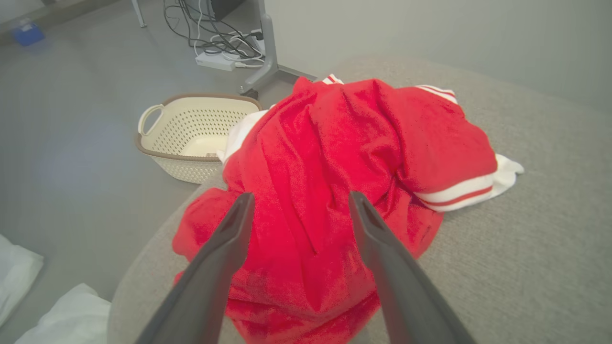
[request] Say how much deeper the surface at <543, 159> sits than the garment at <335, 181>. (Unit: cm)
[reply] 4 cm
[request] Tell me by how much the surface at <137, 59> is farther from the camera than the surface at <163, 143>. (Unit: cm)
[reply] 40 cm
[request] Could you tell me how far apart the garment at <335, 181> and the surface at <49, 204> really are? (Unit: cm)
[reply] 88 cm
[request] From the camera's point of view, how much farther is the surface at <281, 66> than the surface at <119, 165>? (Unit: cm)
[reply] 19 cm
